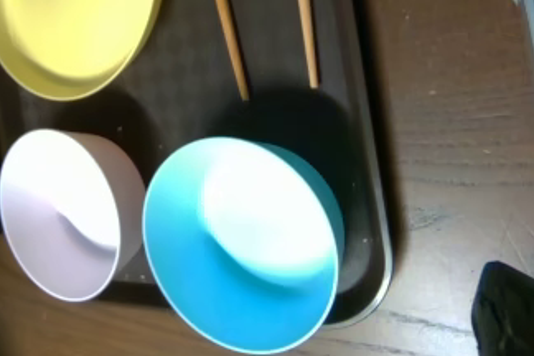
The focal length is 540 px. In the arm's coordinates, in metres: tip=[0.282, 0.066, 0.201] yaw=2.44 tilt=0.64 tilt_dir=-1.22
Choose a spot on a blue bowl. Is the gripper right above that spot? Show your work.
Blue bowl: at (243, 220)
Going straight down, the gripper lands at: (429, 143)
Error right in the image: about -0.104 m
Error up in the image: about -0.058 m
Image right, in the arm's axes = (cos(yaw), sin(yaw)) = (cos(2.44), sin(2.44)) = (-0.764, 0.645)
Image up, in the arm's axes = (-sin(yaw), cos(yaw)) = (-0.645, -0.764)
Move = error right * image right + error up * image up = -0.104 * (-0.764, 0.645) + (-0.058) * (-0.645, -0.764) = (0.117, -0.023) m
Target = tip + move = (0.282, 0.066) + (0.117, -0.023) = (0.399, 0.043) m
Length of the move = sqrt(0.117^2 + (-0.023)^2) = 0.119 m
Lined up (within 0.02 m)? 0.119 >= 0.02, so no
